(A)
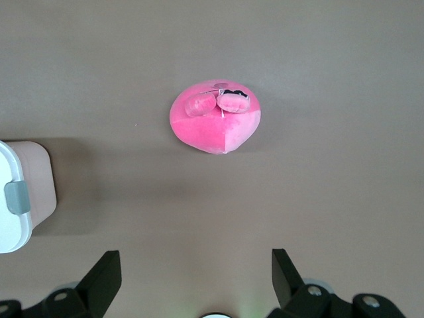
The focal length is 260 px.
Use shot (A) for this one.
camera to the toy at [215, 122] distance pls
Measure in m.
0.459

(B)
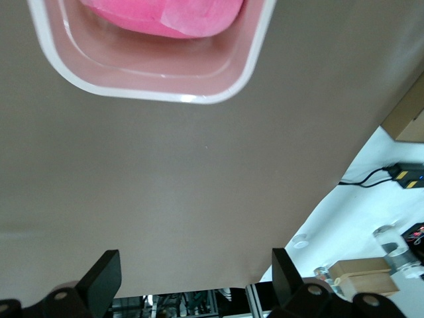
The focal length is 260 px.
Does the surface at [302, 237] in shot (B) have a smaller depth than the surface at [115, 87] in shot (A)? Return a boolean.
false

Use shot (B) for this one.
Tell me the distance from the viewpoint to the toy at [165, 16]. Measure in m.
0.319

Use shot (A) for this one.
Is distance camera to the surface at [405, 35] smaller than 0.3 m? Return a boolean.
false

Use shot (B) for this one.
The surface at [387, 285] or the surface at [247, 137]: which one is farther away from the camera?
surface at [387, 285]

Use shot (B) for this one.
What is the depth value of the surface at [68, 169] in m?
0.557

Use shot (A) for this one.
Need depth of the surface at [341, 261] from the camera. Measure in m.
0.671

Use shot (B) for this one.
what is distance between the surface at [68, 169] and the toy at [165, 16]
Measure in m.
0.404

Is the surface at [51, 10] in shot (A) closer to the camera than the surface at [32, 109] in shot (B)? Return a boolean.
false

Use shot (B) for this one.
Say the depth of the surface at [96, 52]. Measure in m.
0.339

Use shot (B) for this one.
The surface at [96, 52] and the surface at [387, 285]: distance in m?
1.472

